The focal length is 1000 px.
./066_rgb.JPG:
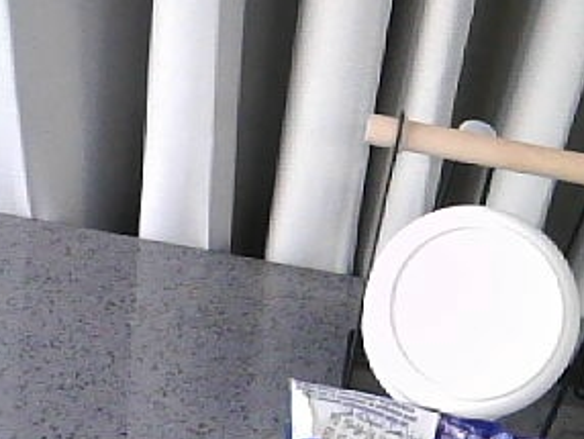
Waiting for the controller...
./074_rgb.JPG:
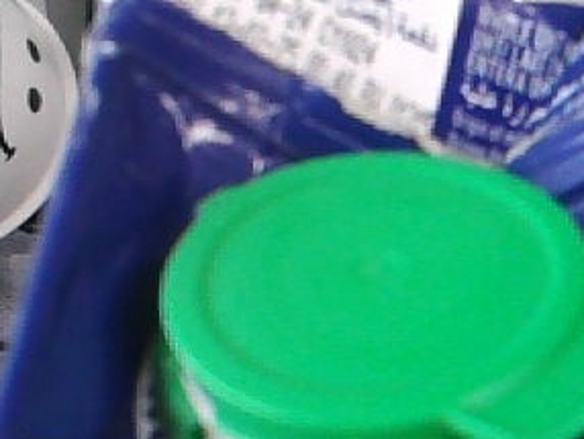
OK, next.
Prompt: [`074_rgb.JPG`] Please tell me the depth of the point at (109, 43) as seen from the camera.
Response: about 7.6 cm

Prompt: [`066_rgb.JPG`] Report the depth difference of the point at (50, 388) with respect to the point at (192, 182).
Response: about -9.9 cm

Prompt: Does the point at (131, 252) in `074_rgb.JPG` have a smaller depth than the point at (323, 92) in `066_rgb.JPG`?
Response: yes

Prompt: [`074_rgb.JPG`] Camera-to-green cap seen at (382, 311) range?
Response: about 6.5 cm

